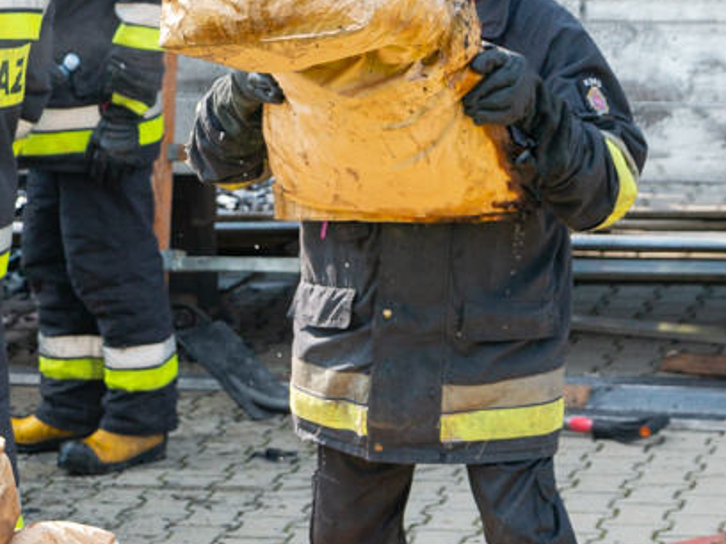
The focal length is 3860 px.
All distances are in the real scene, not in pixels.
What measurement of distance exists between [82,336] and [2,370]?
2579 mm

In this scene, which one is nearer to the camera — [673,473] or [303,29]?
[303,29]

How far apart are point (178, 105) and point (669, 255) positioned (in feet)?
14.9

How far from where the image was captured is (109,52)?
11795mm

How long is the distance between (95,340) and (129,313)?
1.66 ft

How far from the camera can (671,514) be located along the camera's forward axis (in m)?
11.1

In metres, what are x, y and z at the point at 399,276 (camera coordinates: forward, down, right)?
(7.16, 0.01, 0.07)

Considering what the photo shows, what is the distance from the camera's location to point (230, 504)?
11439 millimetres

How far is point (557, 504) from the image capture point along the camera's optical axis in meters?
7.38

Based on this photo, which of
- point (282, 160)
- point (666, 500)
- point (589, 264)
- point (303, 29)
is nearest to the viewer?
point (303, 29)

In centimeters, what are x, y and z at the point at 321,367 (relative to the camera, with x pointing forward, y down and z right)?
(740, 18, -8)

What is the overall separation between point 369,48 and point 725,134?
266 inches

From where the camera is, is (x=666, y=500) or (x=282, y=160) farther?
(x=666, y=500)

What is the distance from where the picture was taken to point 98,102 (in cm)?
1170

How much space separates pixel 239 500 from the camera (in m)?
11.5

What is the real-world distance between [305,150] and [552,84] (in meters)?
0.66

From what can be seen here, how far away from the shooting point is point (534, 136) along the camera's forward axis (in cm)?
680

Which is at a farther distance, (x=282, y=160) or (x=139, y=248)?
(x=139, y=248)

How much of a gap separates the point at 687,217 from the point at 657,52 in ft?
15.9

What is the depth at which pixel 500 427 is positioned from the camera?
7.23 meters

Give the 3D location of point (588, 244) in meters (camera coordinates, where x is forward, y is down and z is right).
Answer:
(17.48, -0.12, 1.02)

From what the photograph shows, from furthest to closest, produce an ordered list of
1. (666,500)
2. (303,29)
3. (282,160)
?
1. (666,500)
2. (282,160)
3. (303,29)

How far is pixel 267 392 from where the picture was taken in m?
13.3
